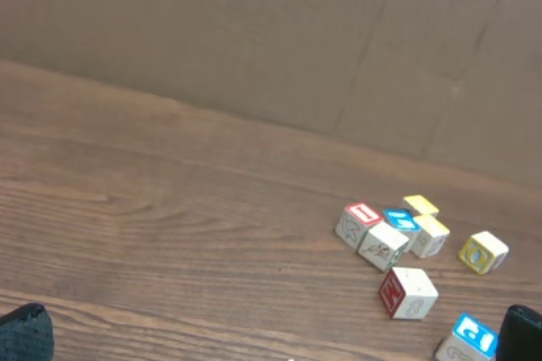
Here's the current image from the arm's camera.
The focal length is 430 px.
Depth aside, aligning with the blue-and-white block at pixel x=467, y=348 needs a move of 142 mm right and 170 mm down.
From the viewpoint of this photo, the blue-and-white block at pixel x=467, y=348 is 302 mm away.
